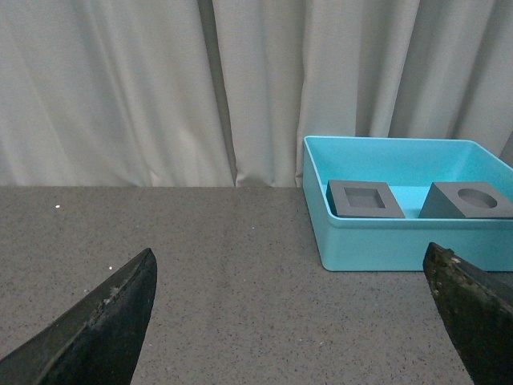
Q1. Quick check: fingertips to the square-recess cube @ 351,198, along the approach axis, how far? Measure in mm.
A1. 333 mm

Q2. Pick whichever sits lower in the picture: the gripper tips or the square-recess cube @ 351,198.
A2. the gripper tips

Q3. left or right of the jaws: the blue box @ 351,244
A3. right

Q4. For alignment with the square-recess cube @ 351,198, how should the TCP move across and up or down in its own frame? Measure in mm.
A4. right 133 mm, down 173 mm

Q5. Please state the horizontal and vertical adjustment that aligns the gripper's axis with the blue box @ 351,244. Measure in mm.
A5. right 114 mm, down 192 mm

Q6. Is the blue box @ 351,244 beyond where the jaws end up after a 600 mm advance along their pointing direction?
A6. no

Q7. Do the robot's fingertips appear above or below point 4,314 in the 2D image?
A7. above

